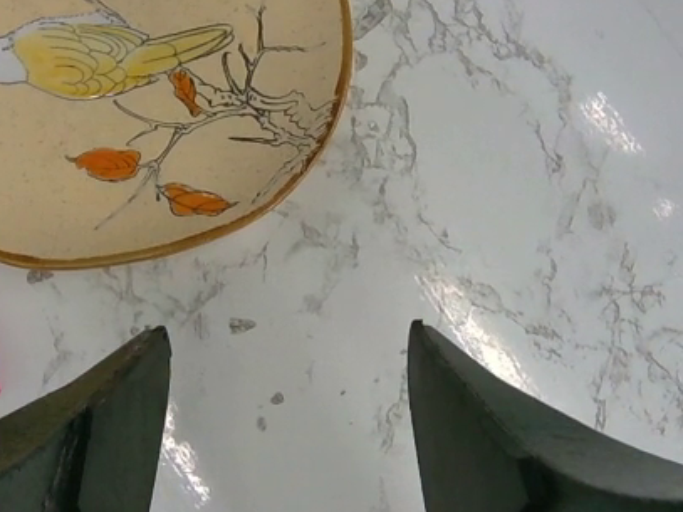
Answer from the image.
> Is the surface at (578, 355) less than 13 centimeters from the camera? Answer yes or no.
No
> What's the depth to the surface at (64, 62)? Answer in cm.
26.3 centimeters
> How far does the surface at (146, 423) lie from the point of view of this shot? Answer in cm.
12.3 centimeters
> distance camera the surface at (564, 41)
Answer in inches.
12.1 inches
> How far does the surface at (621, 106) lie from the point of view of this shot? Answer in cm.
30.8 centimeters
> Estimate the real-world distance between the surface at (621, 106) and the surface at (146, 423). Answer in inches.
10.5 inches
